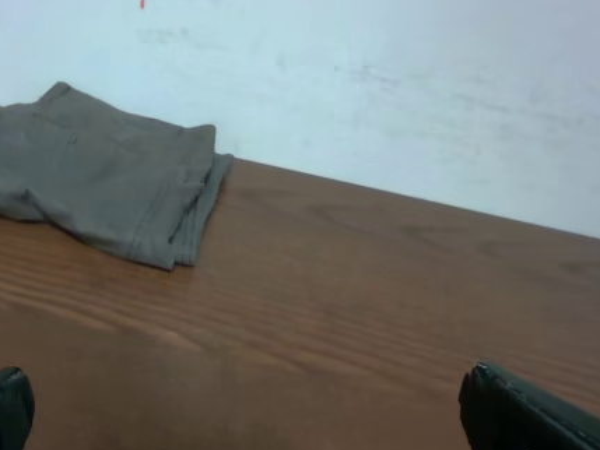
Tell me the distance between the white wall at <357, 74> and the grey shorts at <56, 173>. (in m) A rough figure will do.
0.35 m
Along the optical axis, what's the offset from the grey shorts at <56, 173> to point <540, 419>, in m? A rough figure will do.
-0.31 m
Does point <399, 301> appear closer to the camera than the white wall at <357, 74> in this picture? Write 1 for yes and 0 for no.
1
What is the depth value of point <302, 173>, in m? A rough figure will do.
0.60 m
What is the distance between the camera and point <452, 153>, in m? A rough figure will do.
0.60 m
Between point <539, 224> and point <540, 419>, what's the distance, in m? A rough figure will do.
0.65 m
